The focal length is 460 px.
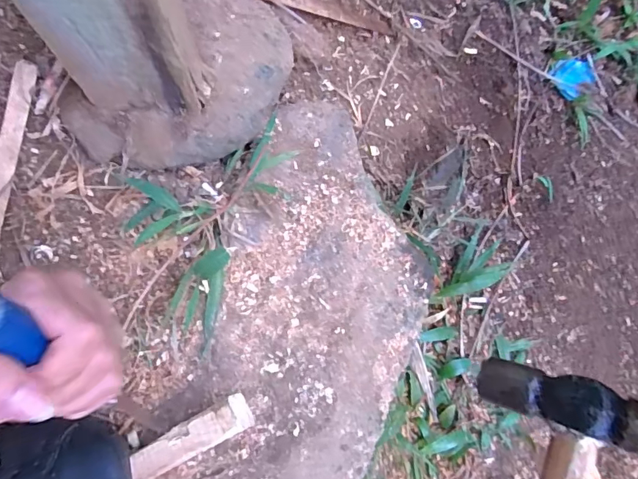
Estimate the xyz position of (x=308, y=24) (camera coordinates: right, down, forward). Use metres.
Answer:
(-0.012, -0.265, 0.571)

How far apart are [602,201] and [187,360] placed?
2.320 ft

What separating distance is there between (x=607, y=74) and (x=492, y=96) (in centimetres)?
26.1

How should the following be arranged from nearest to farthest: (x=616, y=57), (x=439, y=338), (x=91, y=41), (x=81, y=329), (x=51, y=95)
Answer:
(x=81, y=329)
(x=91, y=41)
(x=51, y=95)
(x=439, y=338)
(x=616, y=57)

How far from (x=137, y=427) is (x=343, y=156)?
0.341m

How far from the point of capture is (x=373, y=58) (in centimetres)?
61.4

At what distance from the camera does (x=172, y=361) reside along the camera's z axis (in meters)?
0.460

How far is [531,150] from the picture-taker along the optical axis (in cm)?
73.1

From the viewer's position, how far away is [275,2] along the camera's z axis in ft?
1.792

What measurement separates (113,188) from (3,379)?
0.303 m

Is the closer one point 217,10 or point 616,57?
point 217,10

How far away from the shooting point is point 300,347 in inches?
17.79

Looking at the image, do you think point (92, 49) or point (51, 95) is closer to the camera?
point (92, 49)

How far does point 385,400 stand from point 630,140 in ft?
2.260

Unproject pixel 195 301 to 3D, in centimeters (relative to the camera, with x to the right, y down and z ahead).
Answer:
(-12.4, 6.2, 46.5)

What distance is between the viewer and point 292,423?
0.435 m

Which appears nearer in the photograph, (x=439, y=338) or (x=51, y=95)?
(x=51, y=95)

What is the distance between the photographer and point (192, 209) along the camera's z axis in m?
0.469

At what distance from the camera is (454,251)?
67.6 centimetres

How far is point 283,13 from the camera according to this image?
54.9 cm

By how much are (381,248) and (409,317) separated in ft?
0.258

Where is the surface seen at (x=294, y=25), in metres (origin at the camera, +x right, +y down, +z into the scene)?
(-0.030, -0.257, 0.555)

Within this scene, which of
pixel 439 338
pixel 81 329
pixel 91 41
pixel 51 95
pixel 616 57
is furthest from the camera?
pixel 616 57
